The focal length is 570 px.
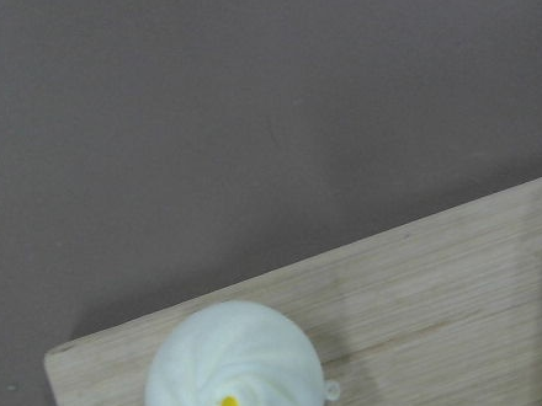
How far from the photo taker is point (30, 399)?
0.767ft

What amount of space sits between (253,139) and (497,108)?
0.325ft

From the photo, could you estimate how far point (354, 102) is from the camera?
0.760ft

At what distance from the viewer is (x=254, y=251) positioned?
230mm

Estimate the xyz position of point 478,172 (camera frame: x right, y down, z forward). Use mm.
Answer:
(83, -12, 224)

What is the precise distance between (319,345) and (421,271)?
47mm

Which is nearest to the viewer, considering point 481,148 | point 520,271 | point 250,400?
point 250,400

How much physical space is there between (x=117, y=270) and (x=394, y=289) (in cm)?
11.0

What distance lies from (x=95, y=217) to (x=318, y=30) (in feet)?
0.386

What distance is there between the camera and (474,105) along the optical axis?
0.227 metres

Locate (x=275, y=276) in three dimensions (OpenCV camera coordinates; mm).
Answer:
(2, 27, 214)

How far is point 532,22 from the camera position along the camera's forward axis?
0.747ft

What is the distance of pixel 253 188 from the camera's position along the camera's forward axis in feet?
0.763

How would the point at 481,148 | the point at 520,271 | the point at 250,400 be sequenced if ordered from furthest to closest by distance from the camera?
the point at 481,148 > the point at 520,271 > the point at 250,400

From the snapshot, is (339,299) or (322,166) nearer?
(339,299)

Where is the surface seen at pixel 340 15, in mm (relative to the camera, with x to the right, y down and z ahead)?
(28, -77, 235)

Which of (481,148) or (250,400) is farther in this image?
(481,148)

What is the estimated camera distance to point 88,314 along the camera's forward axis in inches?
9.23

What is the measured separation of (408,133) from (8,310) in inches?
6.92

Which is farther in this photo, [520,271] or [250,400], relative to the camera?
[520,271]

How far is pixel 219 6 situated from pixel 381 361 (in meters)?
0.155

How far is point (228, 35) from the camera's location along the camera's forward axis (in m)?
0.239

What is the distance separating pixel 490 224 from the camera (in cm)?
20.7
